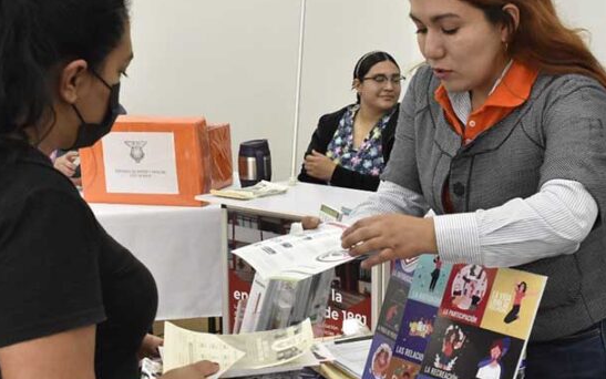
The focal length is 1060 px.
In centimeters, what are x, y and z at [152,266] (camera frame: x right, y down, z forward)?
(-54, 28, 381)

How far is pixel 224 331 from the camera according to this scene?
4.13m

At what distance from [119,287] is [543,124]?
32.1 inches

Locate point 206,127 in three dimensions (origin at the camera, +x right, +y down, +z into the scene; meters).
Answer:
(-0.36, -0.23, 3.92)

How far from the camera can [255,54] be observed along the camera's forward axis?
5.85m

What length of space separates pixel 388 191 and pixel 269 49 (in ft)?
13.0

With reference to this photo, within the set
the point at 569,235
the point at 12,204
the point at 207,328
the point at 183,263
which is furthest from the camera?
the point at 207,328

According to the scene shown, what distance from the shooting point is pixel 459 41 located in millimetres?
1696

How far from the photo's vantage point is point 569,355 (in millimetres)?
1760

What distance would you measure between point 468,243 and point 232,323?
2.51 m

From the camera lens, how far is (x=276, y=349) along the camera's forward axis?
65.8 inches

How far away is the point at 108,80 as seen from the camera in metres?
1.17

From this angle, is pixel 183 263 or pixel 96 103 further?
pixel 183 263

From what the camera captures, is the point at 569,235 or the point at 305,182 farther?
the point at 305,182

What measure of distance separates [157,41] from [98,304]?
477 centimetres

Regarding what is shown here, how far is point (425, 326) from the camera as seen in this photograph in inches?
64.2

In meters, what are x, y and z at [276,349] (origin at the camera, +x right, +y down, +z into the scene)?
(-0.04, 0.25, 1.67)

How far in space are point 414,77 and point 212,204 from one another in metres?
2.02

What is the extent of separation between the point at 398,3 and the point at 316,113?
0.78 metres

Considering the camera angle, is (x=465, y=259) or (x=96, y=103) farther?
(x=465, y=259)

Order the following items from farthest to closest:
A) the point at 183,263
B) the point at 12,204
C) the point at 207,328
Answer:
the point at 207,328 → the point at 183,263 → the point at 12,204

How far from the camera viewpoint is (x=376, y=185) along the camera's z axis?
4.15m

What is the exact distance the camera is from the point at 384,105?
14.1ft
